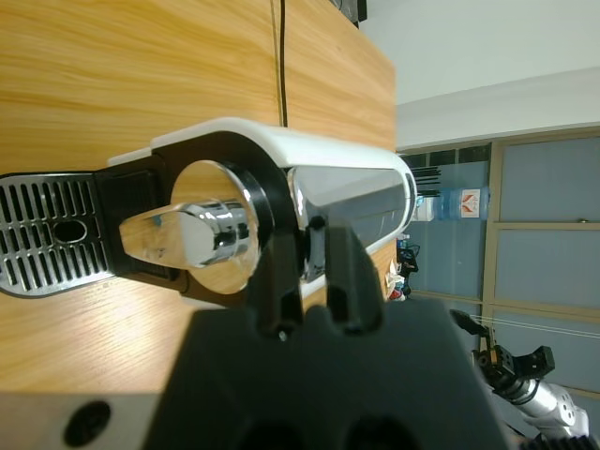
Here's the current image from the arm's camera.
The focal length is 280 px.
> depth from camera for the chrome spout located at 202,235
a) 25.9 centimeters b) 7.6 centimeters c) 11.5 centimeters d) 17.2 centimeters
c)
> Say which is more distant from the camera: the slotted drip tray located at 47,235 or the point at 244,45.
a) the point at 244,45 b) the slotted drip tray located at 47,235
a)
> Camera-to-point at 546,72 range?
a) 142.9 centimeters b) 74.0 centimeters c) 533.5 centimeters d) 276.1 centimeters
a)
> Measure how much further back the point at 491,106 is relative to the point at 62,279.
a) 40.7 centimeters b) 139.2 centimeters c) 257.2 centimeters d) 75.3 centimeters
b)
